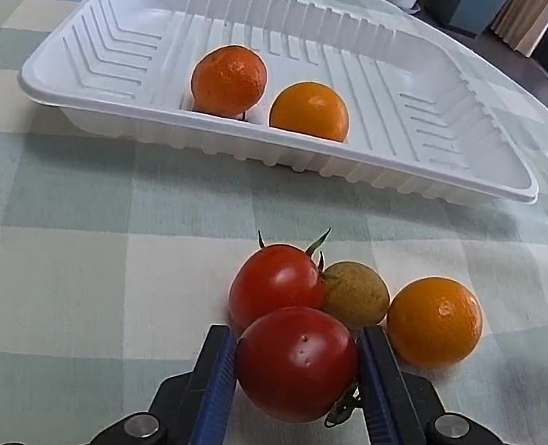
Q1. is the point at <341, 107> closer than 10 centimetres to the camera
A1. no

